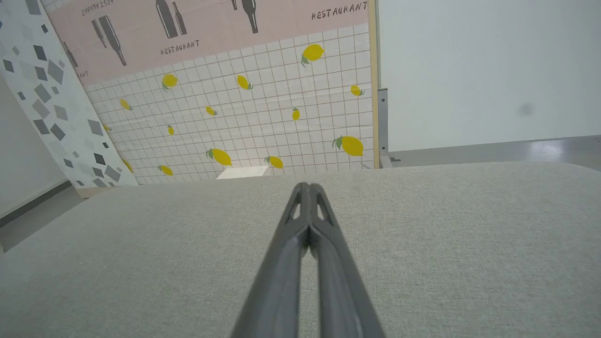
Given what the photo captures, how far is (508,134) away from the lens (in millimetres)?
944

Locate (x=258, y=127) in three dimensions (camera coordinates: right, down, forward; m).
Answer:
(-0.177, -0.165, 0.962)

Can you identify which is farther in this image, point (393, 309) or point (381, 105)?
point (381, 105)

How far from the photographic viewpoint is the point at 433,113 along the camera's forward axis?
96.4 cm

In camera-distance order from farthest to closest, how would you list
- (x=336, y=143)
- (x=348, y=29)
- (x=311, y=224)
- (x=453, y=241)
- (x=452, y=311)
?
(x=336, y=143), (x=348, y=29), (x=453, y=241), (x=452, y=311), (x=311, y=224)

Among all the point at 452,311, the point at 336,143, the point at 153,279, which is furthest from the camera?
the point at 336,143

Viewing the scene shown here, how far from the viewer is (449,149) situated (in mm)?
1024

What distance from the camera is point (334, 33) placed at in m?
0.75

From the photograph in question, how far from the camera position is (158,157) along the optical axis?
3.754ft

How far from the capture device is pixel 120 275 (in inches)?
11.31

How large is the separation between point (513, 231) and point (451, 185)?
10.3cm

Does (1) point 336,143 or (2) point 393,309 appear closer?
(2) point 393,309

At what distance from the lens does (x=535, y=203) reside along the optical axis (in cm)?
27.9

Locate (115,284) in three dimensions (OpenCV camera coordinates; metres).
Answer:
(-0.227, 0.143, 0.275)

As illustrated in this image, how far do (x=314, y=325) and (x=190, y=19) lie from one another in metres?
0.98

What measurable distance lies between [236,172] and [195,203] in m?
0.63

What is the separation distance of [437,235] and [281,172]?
820mm

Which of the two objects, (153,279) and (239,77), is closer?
(153,279)

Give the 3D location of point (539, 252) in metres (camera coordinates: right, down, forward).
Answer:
(0.233, 0.084, 0.217)

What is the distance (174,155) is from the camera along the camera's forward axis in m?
1.12

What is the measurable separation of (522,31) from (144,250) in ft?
4.10

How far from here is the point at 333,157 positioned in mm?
958

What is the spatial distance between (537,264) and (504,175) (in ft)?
0.59
